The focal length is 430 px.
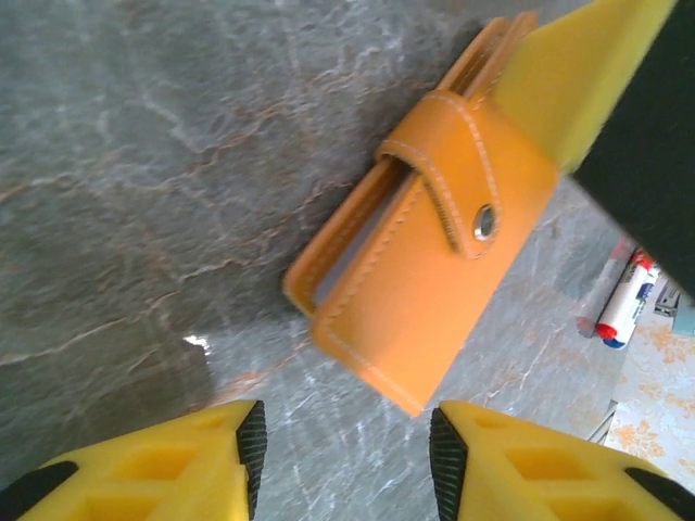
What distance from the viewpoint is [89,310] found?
0.242 feet

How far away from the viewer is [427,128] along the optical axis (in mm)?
101

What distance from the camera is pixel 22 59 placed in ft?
0.19

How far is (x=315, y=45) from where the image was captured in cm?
8.9

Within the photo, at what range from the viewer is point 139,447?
0.227ft

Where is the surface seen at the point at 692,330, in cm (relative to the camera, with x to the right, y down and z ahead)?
(30.0, 5.9, 36.3)

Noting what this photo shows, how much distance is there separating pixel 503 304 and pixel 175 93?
17.1cm

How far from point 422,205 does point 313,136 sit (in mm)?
30

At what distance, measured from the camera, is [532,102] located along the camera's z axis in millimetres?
90

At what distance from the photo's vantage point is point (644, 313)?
1.671 ft

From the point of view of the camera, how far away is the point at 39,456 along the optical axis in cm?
7.5

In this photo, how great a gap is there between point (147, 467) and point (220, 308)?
0.109 ft

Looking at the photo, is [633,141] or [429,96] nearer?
[633,141]

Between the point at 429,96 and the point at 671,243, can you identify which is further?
the point at 429,96

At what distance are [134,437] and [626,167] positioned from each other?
0.314 ft

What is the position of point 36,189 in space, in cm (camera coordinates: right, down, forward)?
(-4.6, -1.1, 6.3)

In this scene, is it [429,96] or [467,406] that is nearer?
[467,406]

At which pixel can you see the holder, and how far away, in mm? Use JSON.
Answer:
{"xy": [434, 261], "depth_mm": 108}
